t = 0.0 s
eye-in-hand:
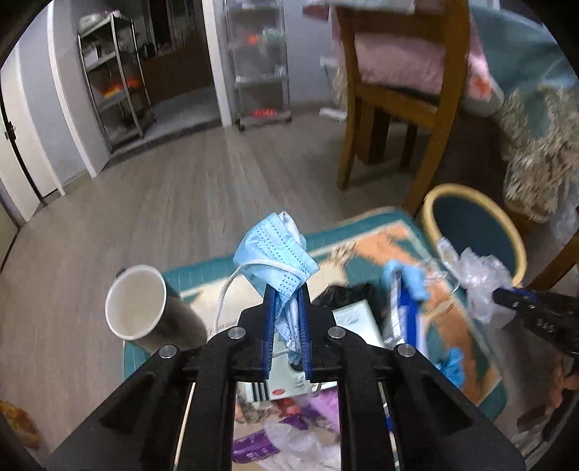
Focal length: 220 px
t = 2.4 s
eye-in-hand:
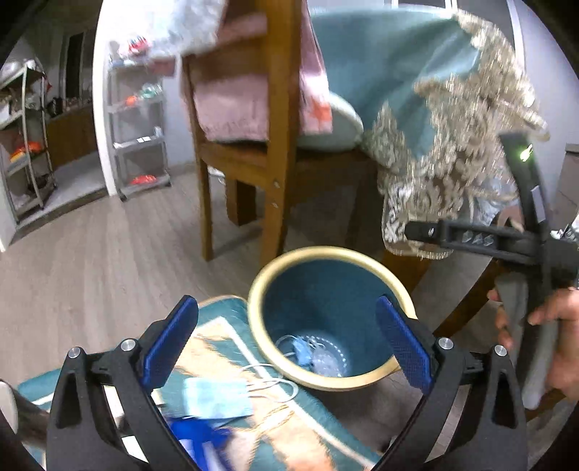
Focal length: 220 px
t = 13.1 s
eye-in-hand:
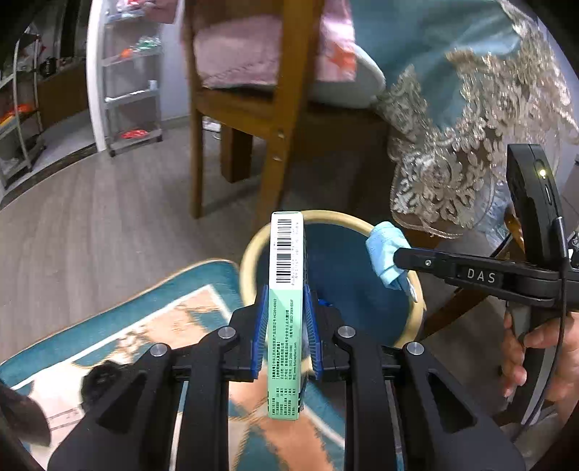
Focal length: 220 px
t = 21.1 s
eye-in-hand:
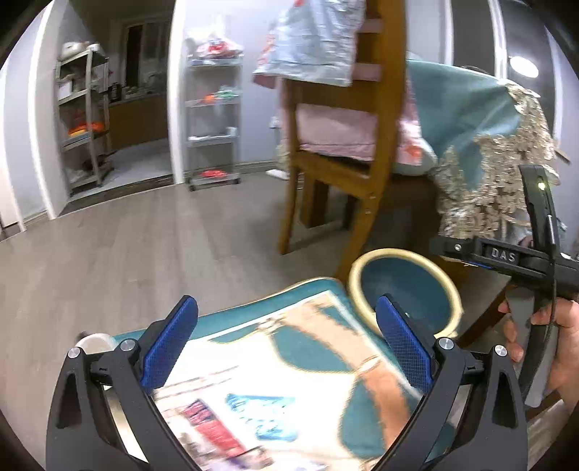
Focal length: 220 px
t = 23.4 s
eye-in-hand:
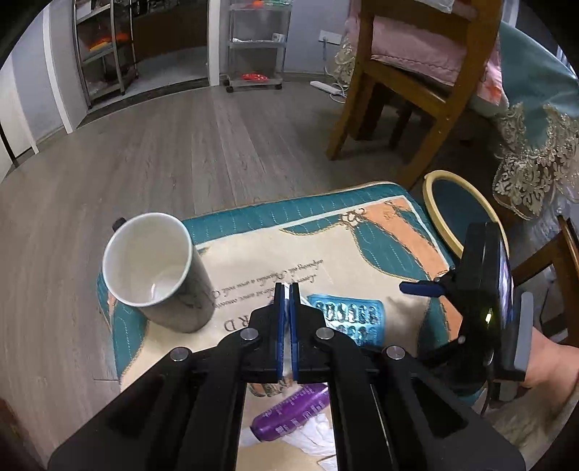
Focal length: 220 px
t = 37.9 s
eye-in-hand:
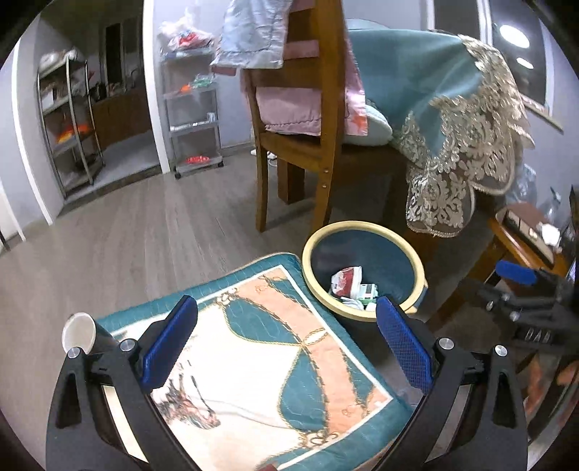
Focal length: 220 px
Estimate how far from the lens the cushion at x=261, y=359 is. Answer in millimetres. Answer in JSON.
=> {"value_mm": 316}
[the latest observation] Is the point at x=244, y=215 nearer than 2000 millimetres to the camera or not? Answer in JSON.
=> {"value": true}
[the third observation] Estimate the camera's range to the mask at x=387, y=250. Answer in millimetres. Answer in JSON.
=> {"value_mm": 197}
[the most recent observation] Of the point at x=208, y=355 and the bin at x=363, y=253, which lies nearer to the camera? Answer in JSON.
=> {"value": "point at x=208, y=355"}
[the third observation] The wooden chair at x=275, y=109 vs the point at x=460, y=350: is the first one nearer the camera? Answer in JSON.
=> {"value": true}
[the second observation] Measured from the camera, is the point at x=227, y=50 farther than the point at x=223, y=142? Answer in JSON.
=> {"value": false}
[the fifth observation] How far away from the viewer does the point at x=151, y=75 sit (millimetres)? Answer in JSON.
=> {"value_mm": 1433}
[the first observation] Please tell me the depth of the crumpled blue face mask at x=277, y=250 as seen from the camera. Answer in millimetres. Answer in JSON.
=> {"value_mm": 129}
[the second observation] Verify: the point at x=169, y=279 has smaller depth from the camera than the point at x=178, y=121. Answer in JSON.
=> {"value": true}
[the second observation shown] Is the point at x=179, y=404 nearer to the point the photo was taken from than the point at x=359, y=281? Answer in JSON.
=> {"value": true}
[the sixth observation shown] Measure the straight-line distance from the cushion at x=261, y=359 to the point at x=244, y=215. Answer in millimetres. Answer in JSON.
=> {"value_mm": 769}
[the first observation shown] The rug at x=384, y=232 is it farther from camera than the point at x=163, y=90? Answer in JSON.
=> {"value": false}
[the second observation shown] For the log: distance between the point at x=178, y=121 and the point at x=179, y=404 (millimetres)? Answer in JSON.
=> {"value_mm": 1552}
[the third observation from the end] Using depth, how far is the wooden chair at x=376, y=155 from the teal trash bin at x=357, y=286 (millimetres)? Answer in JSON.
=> {"value_mm": 271}
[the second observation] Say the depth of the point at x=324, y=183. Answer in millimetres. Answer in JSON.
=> {"value_mm": 435}
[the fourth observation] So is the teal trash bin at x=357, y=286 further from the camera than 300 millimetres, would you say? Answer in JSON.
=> {"value": true}
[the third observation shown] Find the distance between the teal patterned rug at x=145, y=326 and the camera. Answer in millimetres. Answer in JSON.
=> {"value_mm": 218}
